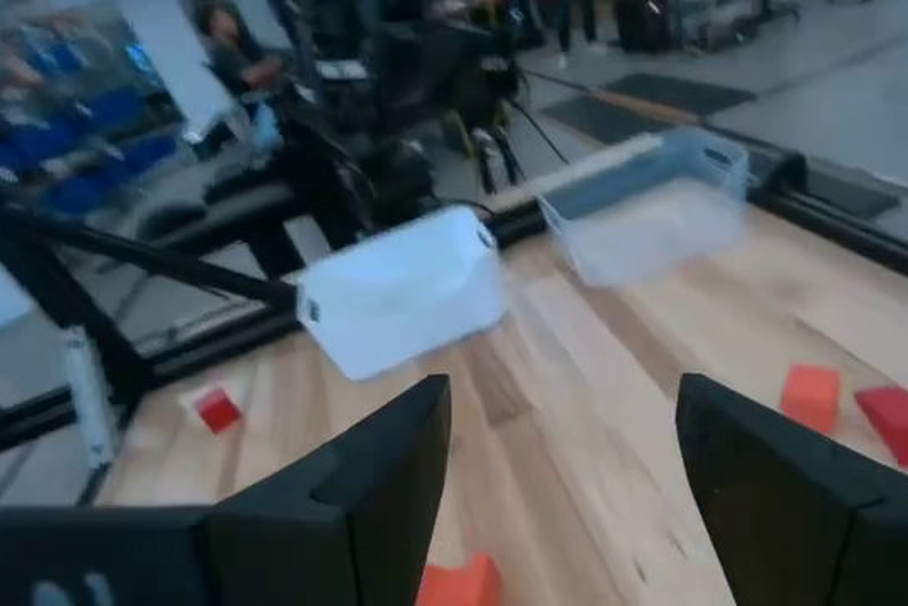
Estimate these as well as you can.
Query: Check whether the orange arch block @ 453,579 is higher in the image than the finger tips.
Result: no
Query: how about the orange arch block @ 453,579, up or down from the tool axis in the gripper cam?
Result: down
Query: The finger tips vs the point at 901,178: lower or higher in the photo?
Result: lower
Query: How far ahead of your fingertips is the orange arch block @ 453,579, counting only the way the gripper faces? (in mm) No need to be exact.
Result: 148
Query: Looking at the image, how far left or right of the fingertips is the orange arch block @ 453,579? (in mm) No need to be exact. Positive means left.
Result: 47
